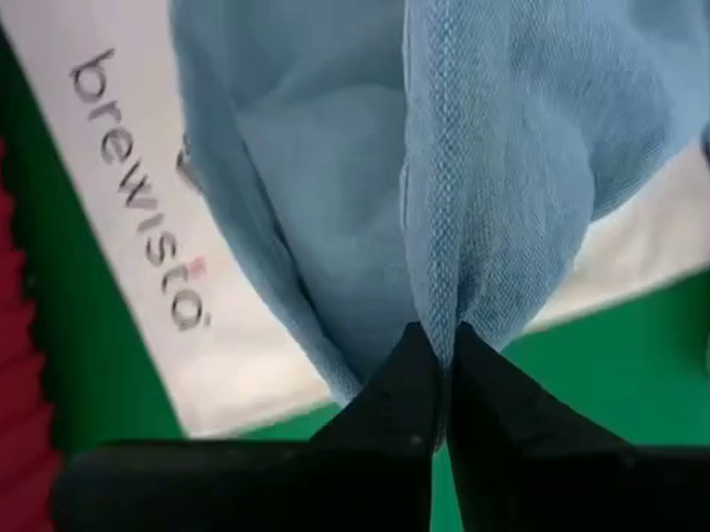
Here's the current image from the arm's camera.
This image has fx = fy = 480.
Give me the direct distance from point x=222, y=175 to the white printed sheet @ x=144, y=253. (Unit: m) Roughly 0.079 m
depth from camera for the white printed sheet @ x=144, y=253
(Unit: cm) Roughly 29.4 cm
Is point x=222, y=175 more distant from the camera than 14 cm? Yes
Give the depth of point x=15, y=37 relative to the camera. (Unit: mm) Roughly 285 mm
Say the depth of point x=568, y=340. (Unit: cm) Roughly 26.3 cm
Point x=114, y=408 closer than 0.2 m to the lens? No
